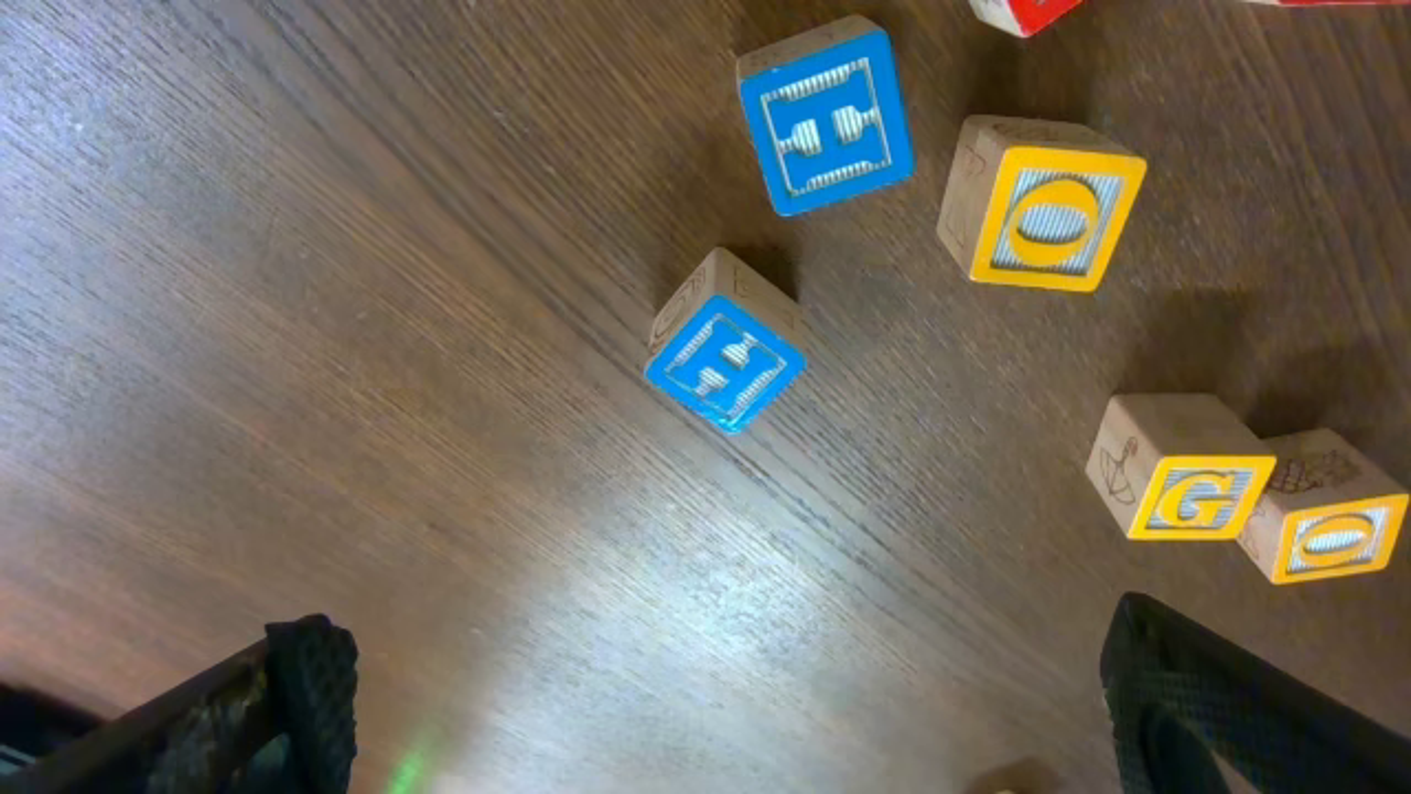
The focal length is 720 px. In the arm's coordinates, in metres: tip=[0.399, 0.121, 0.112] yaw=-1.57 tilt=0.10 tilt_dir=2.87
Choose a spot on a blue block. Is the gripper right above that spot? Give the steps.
Blue block: at (728, 365)
Where the gripper would land: (715, 340)
Gap right in the picture ≈ 0.003 m
Gap up in the picture ≈ -0.006 m
Picture right, in the arm's axes = (cos(yaw), sin(yaw)) = (cos(-1.57), sin(-1.57)) = (0.001, -1.000)
Picture up, in the arm's axes = (-sin(yaw), cos(yaw)) = (1.000, 0.001)
Move = gap right * picture right + gap up * picture up = 0.003 * (0.001, -1.000) + (-0.006) * (1.000, 0.001) = (-0.006, -0.003) m
New position = tip + move = (0.399, 0.121) + (-0.006, -0.003) = (0.393, 0.118) m
Length of the move = sqrt((-0.006)^2 + (-0.003)^2) = 0.007 m
Lined up (within 0.02 m)? 0.007 < 0.02, so yes
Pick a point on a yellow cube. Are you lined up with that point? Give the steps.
Yellow cube: at (1326, 526)
Where the gripper would land: (715, 340)
Gap right in the picture ≈ 0.171 m
Gap up in the picture ≈ -0.052 m
Picture right, in the arm's axes = (cos(yaw), sin(yaw)) = (cos(-1.57), sin(-1.57)) = (0.001, -1.000)
Picture up, in the arm's axes = (-sin(yaw), cos(yaw)) = (1.000, 0.001)
Move = gap right * picture right + gap up * picture up = 0.171 * (0.001, -1.000) + (-0.052) * (1.000, 0.001) = (-0.052, -0.171) m
New position = tip + move = (0.399, 0.121) + (-0.052, -0.171) = (0.347, -0.050) m
Length of the move = sqrt((-0.052)^2 + (-0.171)^2) = 0.179 m
Lined up (within 0.02 m)? 0.179 >= 0.02, so no
